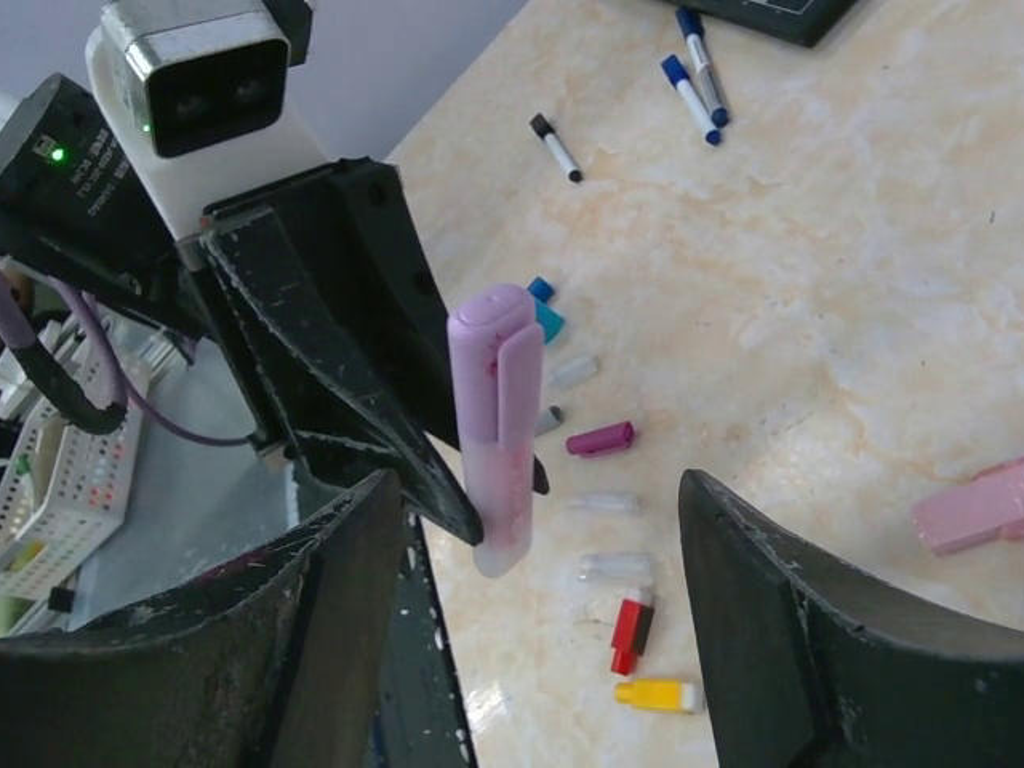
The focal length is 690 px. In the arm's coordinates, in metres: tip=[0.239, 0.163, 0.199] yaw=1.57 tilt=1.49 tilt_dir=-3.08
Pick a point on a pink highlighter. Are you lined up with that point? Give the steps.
Pink highlighter: pixel (496, 336)
Going straight down, the gripper lands at: (830, 654)
Gap right in the picture ≈ -0.006 m
Gap up in the picture ≈ 0.037 m
Picture right, in the arm's axes = (cos(yaw), sin(yaw)) = (cos(1.57), sin(1.57)) = (0.001, 1.000)
Picture up, in the arm's axes = (-sin(yaw), cos(yaw)) = (-1.000, 0.001)
Move = gap right × picture right + gap up × picture up = -0.006 × (0.001, 1.000) + 0.037 × (-1.000, 0.001) = (-0.037, -0.006) m
Goal = tip + move = (0.239, 0.163) + (-0.037, -0.006) = (0.202, 0.157) m
Length of the move = √((-0.037)² + (-0.006)²) = 0.037 m
Lined up (within 0.02 m)? 0.037 ≥ 0.02, so no
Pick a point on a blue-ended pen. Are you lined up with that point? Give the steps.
Blue-ended pen: pixel (676, 71)
Going straight down, the gripper lands at: (830, 654)
Gap right in the picture ≈ -0.015 m
Gap up in the picture ≈ 0.397 m
Picture right, in the arm's axes = (cos(yaw), sin(yaw)) = (cos(1.57), sin(1.57)) = (0.001, 1.000)
Picture up, in the arm's axes = (-sin(yaw), cos(yaw)) = (-1.000, 0.001)
Move = gap right × picture right + gap up × picture up = -0.015 × (0.001, 1.000) + 0.397 × (-1.000, 0.001) = (-0.397, -0.015) m
Goal = tip + move = (0.239, 0.163) + (-0.397, -0.015) = (-0.158, 0.148) m
Length of the move = √((-0.397)² + (-0.015)²) = 0.397 m
Lined up (within 0.02 m)? 0.397 ≥ 0.02, so no
